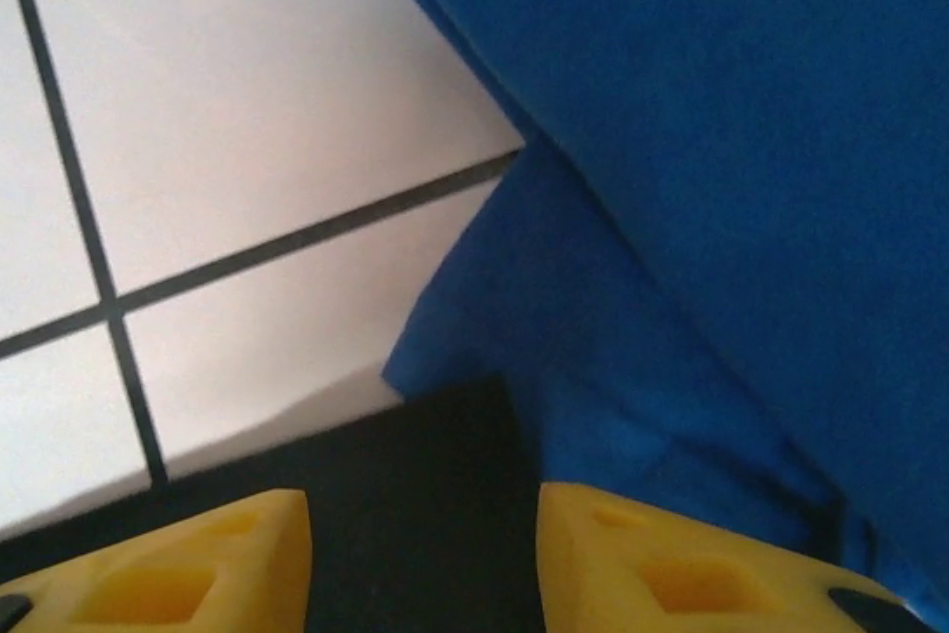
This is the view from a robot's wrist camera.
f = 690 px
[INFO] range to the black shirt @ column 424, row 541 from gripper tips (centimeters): 2.4
